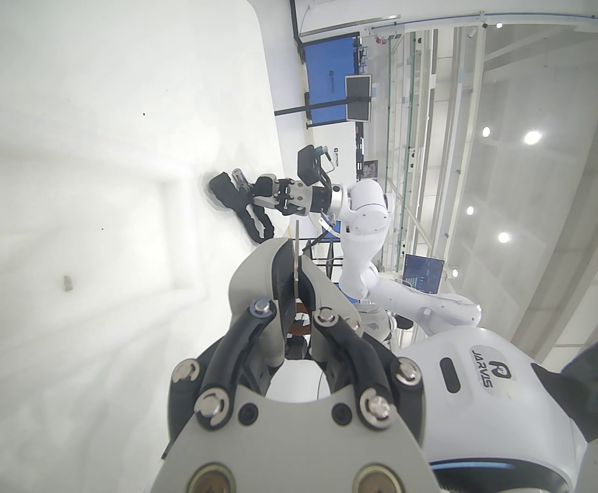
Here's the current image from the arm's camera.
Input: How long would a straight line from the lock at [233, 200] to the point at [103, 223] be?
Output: About 23.4cm
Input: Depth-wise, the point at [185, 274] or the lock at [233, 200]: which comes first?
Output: The point at [185, 274]
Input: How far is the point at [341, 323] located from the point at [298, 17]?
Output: About 483.5cm
